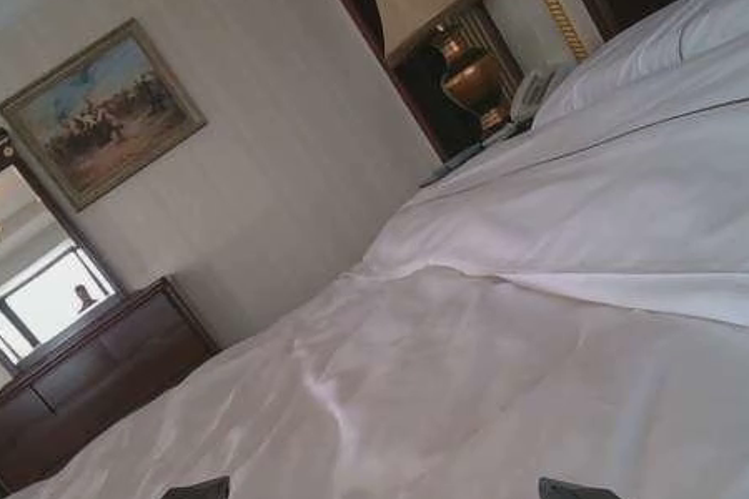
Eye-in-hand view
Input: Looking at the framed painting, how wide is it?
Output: 0.78 metres
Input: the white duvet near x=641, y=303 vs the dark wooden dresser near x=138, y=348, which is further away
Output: The dark wooden dresser
